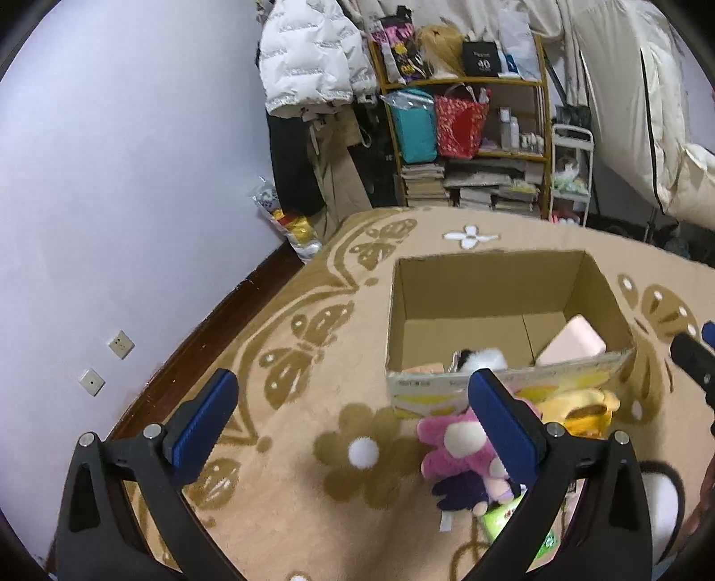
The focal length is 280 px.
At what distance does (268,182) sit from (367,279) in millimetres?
947

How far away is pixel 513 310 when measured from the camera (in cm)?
32.4

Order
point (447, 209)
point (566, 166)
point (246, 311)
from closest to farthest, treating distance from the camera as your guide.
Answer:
point (447, 209) < point (566, 166) < point (246, 311)

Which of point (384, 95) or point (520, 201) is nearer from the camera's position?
point (384, 95)

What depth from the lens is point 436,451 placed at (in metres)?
0.214

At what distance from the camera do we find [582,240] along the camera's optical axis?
422 millimetres

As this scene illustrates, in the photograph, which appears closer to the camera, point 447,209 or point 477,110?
point 447,209

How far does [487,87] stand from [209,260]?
1369 millimetres

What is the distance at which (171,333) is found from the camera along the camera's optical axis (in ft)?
3.132

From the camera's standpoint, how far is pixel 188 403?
75mm

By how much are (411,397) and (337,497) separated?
13.0cm

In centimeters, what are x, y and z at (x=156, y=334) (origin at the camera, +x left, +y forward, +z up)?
(79.3, 89.4, -17.4)

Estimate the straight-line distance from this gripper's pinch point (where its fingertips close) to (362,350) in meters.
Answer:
0.233

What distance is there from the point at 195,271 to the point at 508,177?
141.4cm

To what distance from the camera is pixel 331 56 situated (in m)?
0.669

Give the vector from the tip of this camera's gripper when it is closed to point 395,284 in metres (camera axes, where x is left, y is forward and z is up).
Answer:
(-0.043, 0.151, 0.042)

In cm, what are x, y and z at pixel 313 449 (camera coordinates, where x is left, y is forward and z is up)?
(4.4, 26.5, -17.2)

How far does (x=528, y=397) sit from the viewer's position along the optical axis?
21.1 centimetres

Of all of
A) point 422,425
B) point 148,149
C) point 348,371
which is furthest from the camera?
point 148,149

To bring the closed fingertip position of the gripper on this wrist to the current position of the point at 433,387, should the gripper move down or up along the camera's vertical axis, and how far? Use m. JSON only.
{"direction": "down", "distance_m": 0.042}

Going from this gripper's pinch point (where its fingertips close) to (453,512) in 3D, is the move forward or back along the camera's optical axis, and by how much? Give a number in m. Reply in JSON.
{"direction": "forward", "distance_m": 0.039}

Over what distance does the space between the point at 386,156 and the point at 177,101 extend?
97.7 cm

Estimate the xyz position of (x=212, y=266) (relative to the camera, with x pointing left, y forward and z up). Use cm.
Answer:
(61.5, 108.8, 11.2)

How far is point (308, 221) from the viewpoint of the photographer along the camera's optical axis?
1227 millimetres

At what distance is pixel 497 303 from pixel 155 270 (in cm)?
109.7

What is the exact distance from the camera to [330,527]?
19.2 cm

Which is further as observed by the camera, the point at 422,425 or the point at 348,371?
the point at 348,371
